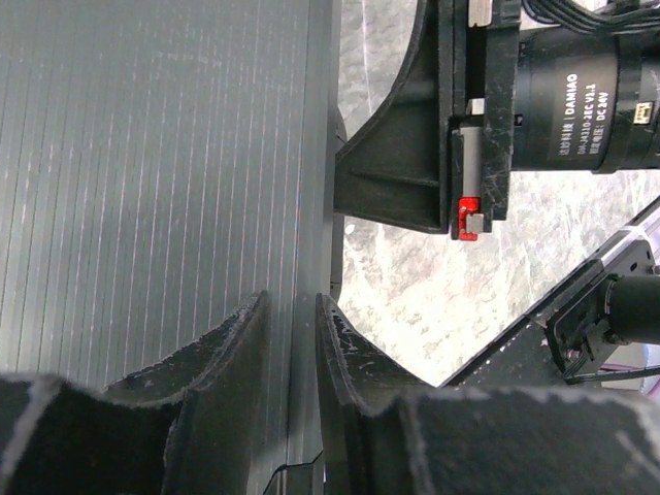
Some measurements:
the surface at 455,275 depth: 35cm.
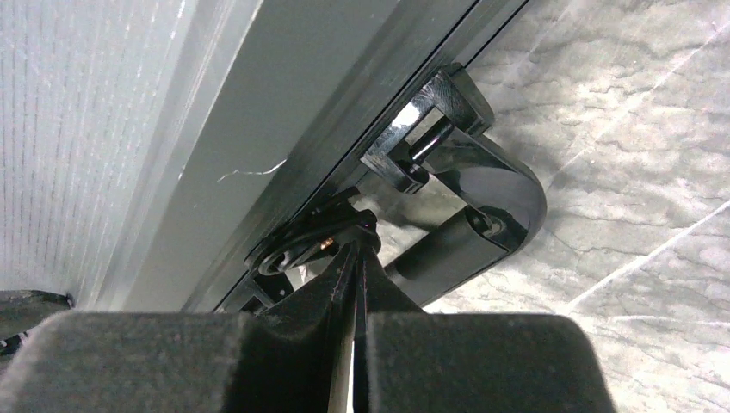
the surface at 270,160 depth: 7cm.
